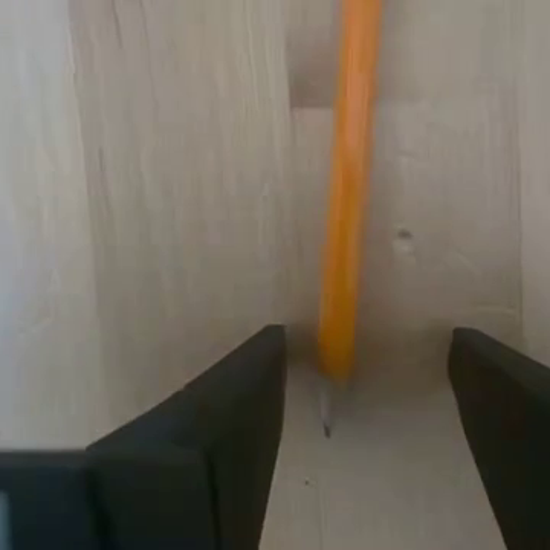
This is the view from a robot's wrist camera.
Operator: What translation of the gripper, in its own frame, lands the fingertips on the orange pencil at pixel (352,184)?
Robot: Approximately 1 cm left, 4 cm up and 0 cm forward.
